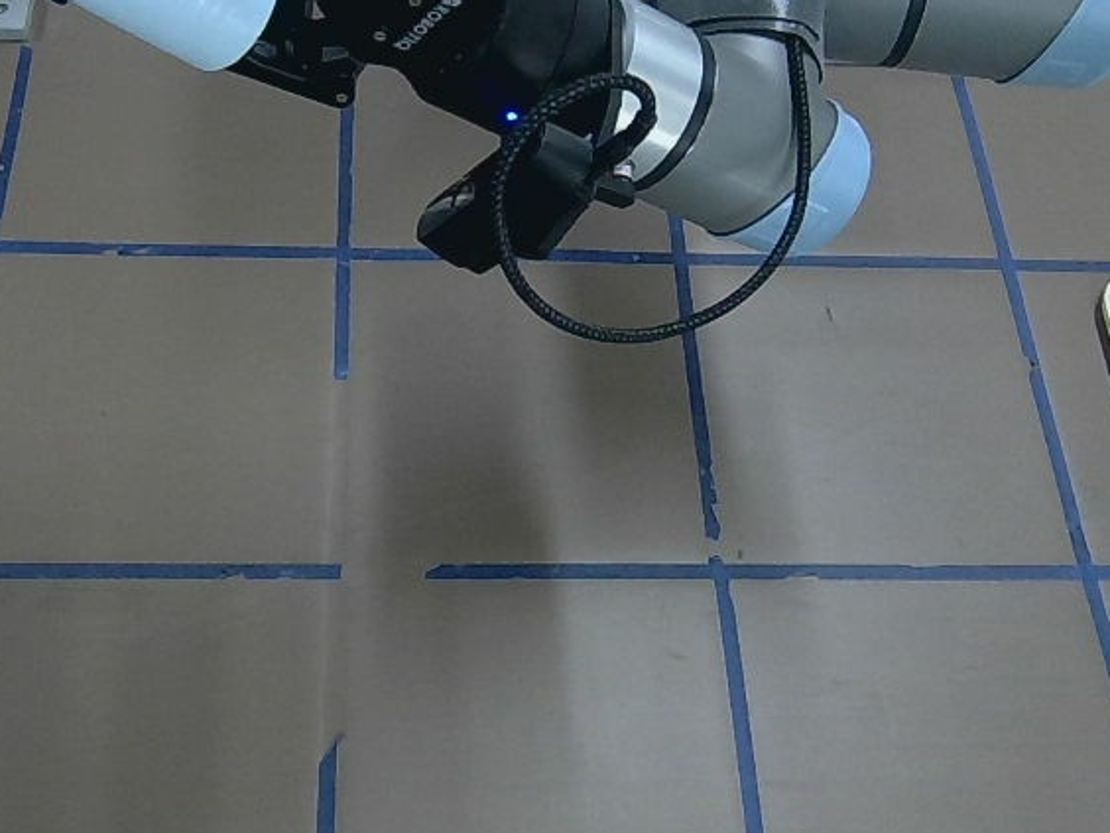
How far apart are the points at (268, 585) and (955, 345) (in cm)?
50.1
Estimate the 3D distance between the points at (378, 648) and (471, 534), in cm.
9.4
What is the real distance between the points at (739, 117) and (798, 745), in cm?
41.3
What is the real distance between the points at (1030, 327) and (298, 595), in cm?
54.6
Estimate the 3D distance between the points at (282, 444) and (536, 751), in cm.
25.5
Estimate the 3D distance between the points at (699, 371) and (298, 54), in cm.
44.5
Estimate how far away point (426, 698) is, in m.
0.816
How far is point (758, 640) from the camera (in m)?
0.840
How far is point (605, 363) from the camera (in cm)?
93.9
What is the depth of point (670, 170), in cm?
58.3
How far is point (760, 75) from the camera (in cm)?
59.3
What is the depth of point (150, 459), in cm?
88.4
